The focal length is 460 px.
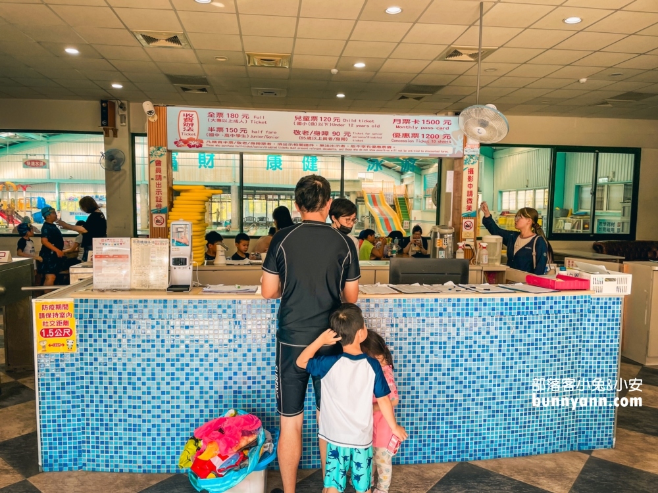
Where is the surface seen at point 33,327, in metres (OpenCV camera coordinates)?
(-1.55, 0.43, 2.40)

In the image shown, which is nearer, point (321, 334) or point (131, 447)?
point (321, 334)

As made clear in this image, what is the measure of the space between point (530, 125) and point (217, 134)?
6688 millimetres

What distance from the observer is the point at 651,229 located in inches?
358

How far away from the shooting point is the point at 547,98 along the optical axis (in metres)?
7.23

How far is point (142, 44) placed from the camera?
504 cm

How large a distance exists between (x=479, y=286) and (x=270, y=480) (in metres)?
1.71

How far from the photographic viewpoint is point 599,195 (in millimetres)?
9102

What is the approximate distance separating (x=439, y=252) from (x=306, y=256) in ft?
10.1

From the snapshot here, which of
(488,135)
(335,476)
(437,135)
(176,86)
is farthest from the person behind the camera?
(176,86)

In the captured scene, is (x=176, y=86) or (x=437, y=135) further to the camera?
(x=176, y=86)

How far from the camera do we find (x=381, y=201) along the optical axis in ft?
30.7

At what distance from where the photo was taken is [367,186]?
365 inches

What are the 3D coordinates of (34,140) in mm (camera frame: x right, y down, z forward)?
(-5231, -1888, 8125)

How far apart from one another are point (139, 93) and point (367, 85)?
3.69 metres

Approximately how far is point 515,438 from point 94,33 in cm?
527

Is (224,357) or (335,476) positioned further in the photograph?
(224,357)

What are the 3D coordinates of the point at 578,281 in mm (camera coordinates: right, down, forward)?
(1523, 215, 2797)

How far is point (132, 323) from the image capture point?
8.15ft

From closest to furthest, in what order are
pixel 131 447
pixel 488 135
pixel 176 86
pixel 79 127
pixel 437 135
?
pixel 131 447 → pixel 488 135 → pixel 437 135 → pixel 176 86 → pixel 79 127

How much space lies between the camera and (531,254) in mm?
3850

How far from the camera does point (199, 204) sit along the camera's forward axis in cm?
456

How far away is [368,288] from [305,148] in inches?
83.8
